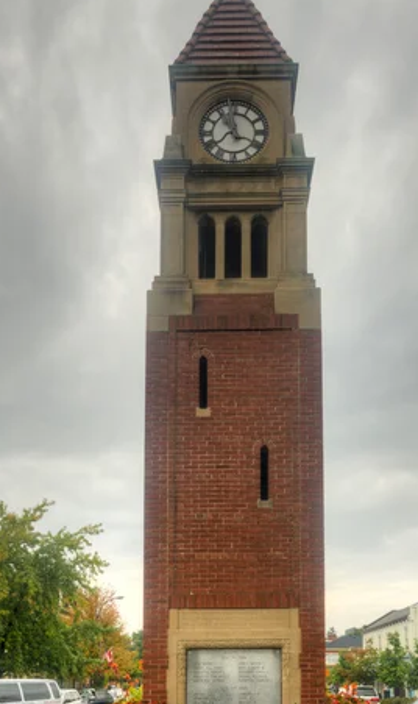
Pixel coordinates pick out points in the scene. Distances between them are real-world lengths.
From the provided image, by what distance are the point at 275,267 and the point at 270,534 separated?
534 centimetres

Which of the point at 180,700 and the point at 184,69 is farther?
the point at 184,69

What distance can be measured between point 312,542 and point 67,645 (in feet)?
91.2

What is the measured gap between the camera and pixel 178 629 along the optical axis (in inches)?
623

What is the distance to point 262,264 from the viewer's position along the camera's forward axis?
19.4 metres

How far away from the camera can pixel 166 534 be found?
16351 millimetres

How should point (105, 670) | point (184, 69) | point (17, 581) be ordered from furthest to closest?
1. point (105, 670)
2. point (17, 581)
3. point (184, 69)

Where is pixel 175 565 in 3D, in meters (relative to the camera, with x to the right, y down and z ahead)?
(-0.59, 3.77, 16.26)

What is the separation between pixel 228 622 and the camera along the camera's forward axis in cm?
1586

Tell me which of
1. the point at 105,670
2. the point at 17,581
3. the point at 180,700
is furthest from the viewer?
the point at 105,670

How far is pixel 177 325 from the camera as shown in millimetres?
17677

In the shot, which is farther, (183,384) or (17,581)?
(17,581)

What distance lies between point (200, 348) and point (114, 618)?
55.9 meters

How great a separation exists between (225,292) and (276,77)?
505 centimetres

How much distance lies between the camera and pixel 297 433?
1692 centimetres

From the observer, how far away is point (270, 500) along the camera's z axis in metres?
16.6

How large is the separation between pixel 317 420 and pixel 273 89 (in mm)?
7358

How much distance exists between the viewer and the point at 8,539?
3813 cm

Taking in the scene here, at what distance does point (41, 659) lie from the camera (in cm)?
3917

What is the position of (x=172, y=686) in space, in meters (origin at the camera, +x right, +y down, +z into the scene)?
(-0.62, 5.63, 15.46)

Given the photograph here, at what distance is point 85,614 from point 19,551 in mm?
26339

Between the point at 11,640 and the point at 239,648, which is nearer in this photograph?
the point at 239,648

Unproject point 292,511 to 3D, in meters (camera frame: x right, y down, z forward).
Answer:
(1.50, 2.85, 16.52)
